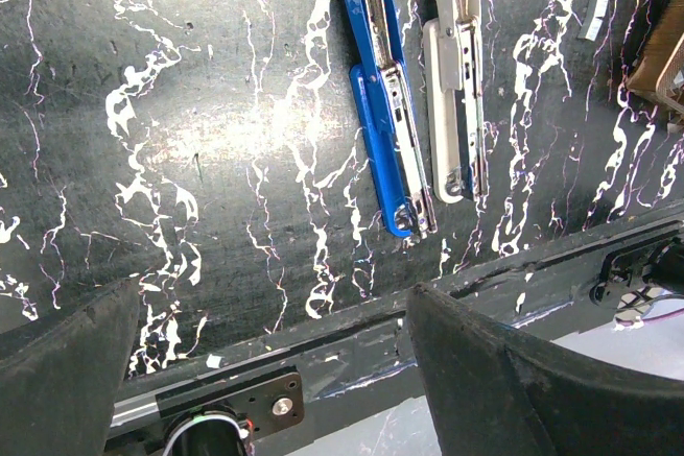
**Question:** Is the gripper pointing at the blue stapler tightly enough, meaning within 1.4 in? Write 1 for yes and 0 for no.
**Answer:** 0

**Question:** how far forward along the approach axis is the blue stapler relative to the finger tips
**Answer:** 7.4 in in the pointing direction.

